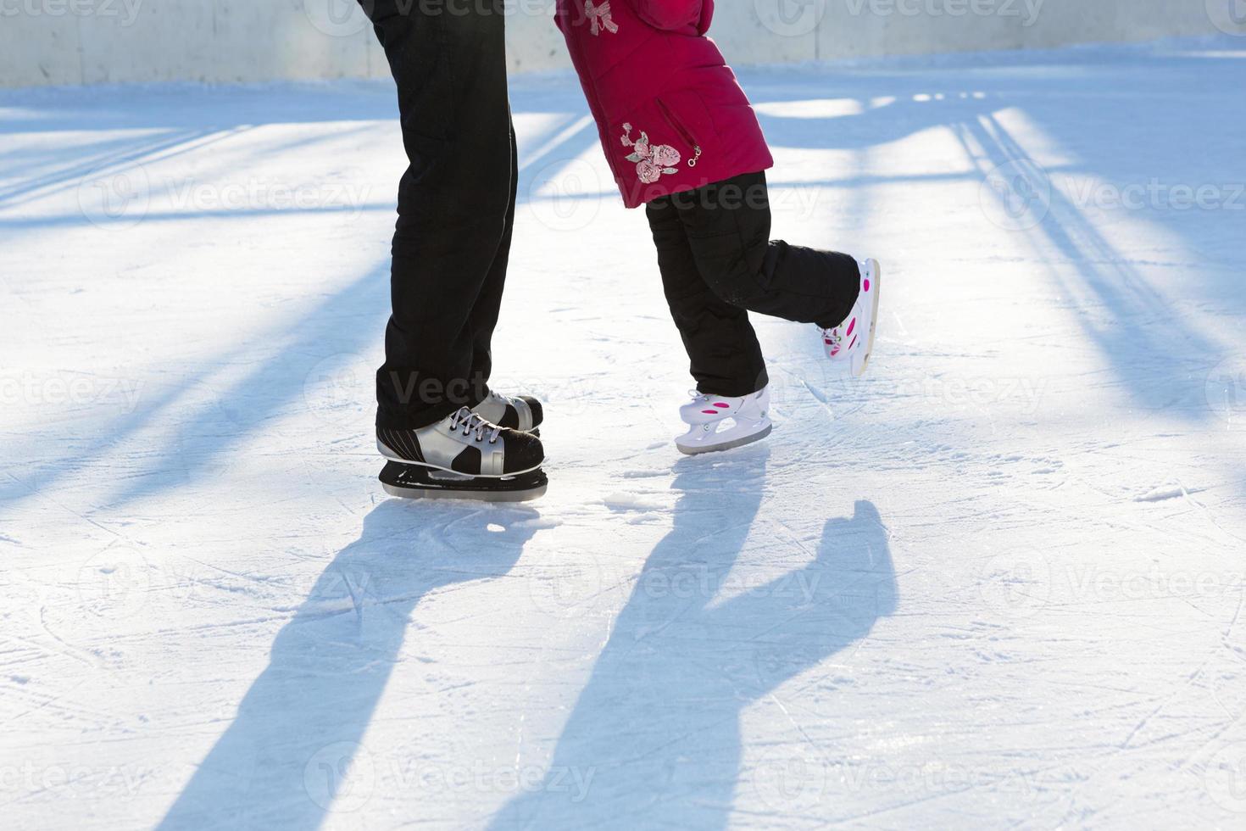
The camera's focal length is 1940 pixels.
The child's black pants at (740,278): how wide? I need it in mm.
311 mm
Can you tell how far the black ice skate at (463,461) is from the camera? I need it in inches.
130.4 in
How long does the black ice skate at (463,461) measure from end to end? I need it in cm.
27.3 cm
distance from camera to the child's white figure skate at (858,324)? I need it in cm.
356.5 cm
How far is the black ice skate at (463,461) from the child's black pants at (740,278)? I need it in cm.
57.7 cm
